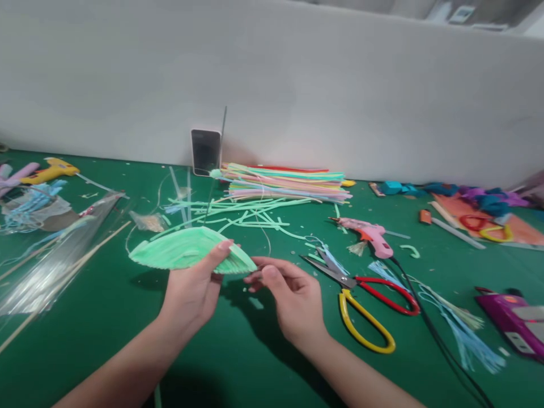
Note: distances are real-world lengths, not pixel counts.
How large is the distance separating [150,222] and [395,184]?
25.82 inches

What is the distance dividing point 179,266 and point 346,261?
30.3cm

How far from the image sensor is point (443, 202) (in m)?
0.60

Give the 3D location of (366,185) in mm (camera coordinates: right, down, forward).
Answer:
(294, -80, 606)

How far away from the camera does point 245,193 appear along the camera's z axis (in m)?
0.44

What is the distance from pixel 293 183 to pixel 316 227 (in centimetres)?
15.1

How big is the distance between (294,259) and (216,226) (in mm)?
178

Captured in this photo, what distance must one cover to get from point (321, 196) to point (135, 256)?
40.9 cm

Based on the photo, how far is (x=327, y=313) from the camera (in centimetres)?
28.6

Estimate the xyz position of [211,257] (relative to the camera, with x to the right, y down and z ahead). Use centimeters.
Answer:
(-6.9, 8.1, 19.8)

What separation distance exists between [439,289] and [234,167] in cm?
52.0

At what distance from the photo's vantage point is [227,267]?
21.2cm

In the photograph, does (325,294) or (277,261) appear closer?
(277,261)

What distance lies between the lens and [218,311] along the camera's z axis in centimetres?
25.8

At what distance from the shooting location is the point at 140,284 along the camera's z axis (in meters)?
0.26

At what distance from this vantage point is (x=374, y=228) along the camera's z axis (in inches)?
16.62

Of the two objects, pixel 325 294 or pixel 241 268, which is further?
pixel 325 294

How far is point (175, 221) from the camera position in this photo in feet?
1.20

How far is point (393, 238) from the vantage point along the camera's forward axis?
43.8 centimetres

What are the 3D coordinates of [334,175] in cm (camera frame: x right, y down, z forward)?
(15.6, -9.5, 47.9)
